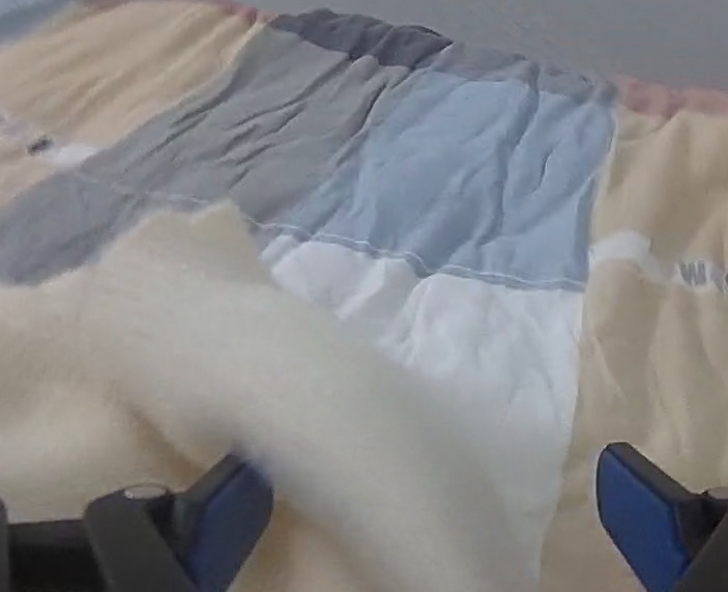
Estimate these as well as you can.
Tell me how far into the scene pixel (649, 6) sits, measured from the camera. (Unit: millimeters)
1453 mm.
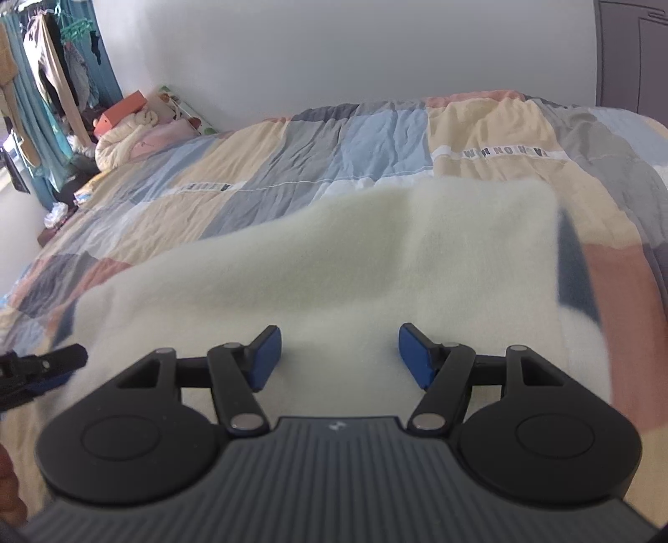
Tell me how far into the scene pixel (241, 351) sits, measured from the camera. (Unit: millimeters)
96 mm.
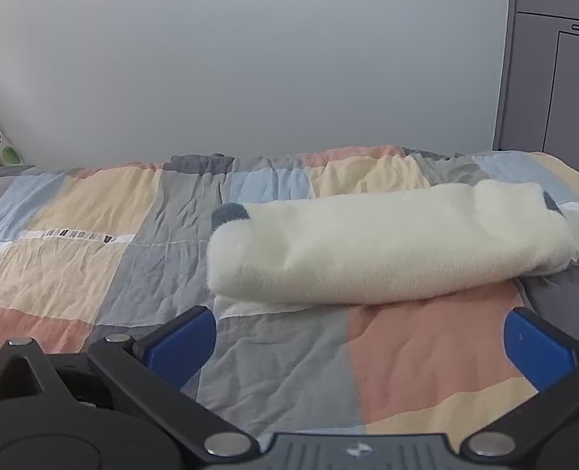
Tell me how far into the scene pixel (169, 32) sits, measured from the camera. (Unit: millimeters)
1753 mm.
